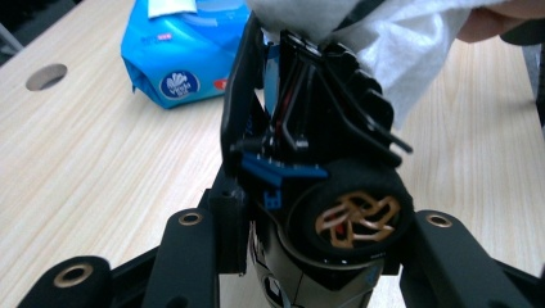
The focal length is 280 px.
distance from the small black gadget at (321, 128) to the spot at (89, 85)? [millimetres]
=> 344 mm
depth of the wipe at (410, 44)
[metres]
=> 0.083 m
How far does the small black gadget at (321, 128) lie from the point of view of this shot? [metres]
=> 0.069 m
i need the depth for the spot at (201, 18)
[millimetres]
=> 247 mm
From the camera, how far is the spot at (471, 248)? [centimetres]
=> 6.0 cm
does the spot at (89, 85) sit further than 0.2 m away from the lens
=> yes
